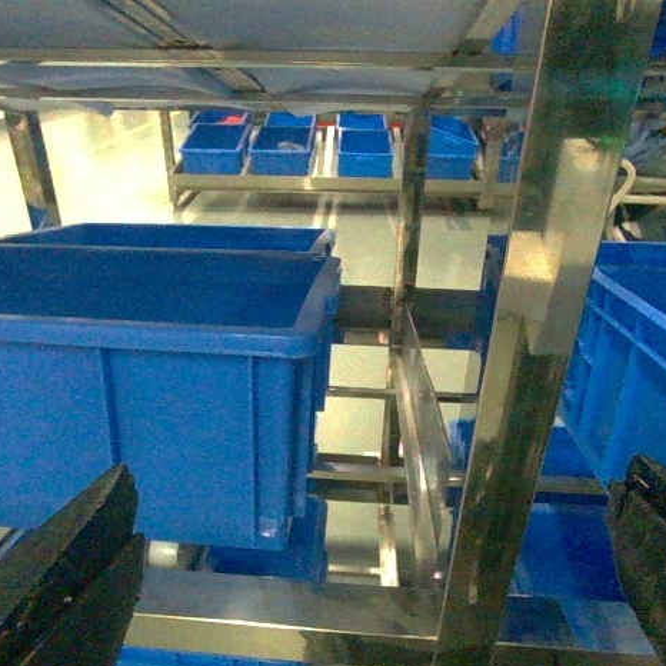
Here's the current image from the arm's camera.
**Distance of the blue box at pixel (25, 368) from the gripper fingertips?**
About 36 cm.

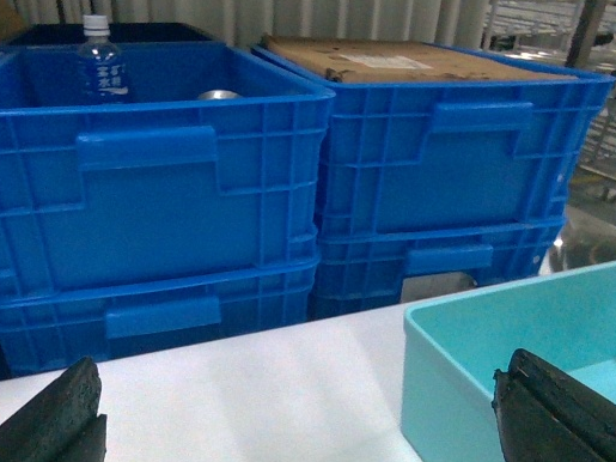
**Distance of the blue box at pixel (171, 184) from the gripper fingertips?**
About 32 cm.

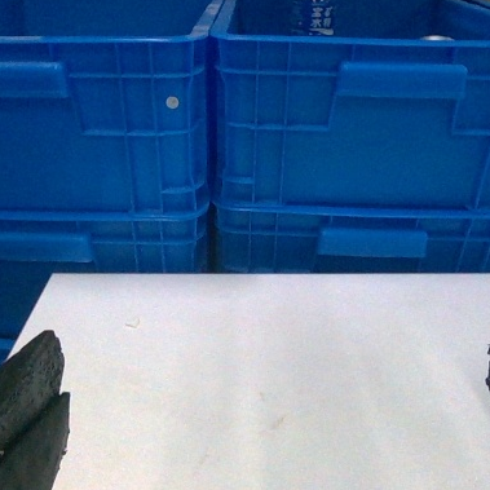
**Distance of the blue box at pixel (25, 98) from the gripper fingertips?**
About 39 cm.

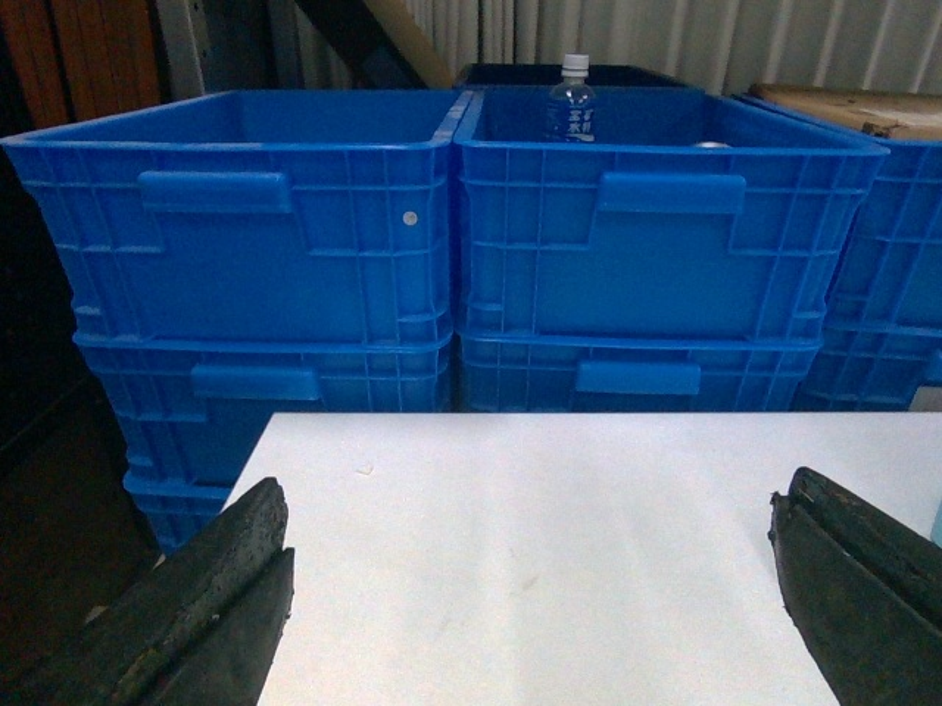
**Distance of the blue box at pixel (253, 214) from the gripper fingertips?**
About 39 cm.

